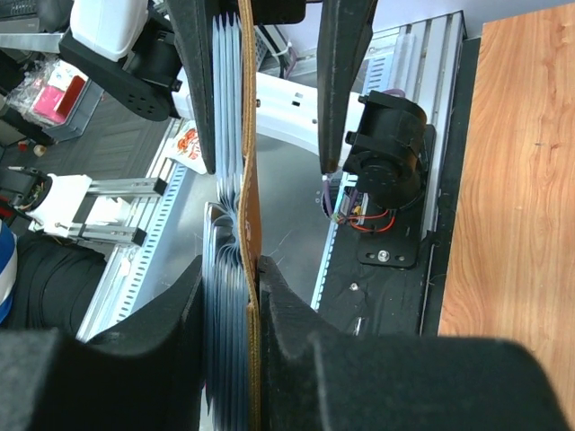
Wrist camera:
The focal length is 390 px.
Question: How far is the surface at [126, 163] from me, looking through this camera? Answer in a sentence.
Answer: Along the camera's viewing axis, the surface at [126, 163] is 99 inches out.

Question: How far is the surface at [385, 132] from me, looking through this camera? Answer in a sentence.
Answer: Along the camera's viewing axis, the surface at [385, 132] is 15 inches out.

Question: How far is the surface at [194, 300] from me, looking through this camera? Answer in a sentence.
Answer: Along the camera's viewing axis, the surface at [194, 300] is 4 inches out.

Question: How far is the surface at [554, 121] from me, looking through this camera? Answer in a sentence.
Answer: Along the camera's viewing axis, the surface at [554, 121] is 18 inches out.

Question: How far is the surface at [364, 244] from me, looking through this camera? Answer in a sentence.
Answer: Along the camera's viewing axis, the surface at [364, 244] is 19 inches out.

